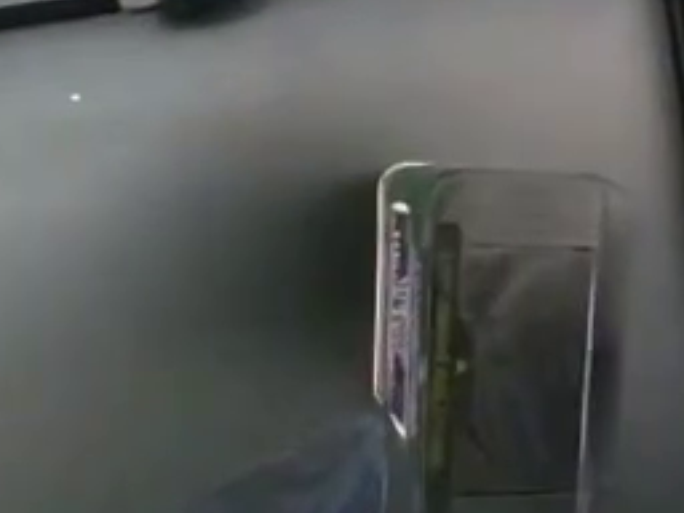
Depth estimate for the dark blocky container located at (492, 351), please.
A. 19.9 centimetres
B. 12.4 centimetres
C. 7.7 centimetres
B
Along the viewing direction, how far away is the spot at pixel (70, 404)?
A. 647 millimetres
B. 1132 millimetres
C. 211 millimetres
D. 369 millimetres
C
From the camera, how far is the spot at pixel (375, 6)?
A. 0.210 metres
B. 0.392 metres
A
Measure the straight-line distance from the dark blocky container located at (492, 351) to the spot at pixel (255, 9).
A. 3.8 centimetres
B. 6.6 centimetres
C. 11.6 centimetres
C
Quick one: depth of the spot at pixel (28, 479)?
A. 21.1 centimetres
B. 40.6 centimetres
A
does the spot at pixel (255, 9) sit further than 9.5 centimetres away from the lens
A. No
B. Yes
B
